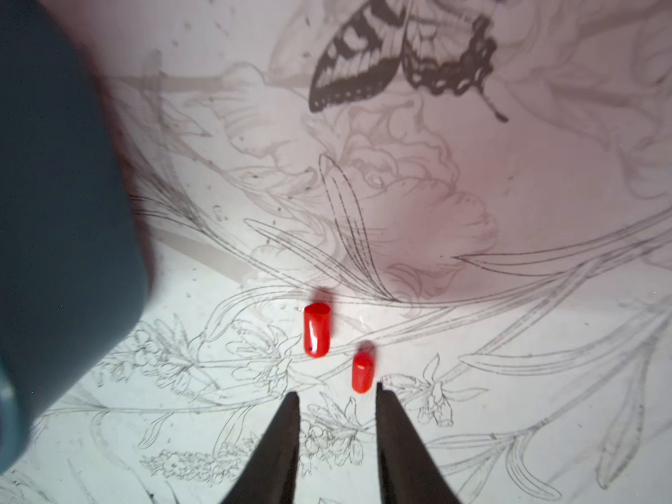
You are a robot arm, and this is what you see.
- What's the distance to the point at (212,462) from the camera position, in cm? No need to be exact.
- The camera is 18 cm from the point at (212,462).
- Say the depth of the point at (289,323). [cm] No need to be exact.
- 13 cm.
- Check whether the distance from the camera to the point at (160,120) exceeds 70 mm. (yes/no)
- yes
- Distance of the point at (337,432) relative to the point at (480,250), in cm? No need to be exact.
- I get 12 cm.
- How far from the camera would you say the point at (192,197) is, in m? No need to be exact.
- Roughly 0.12 m from the viewpoint.
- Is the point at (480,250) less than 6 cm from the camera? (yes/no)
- no
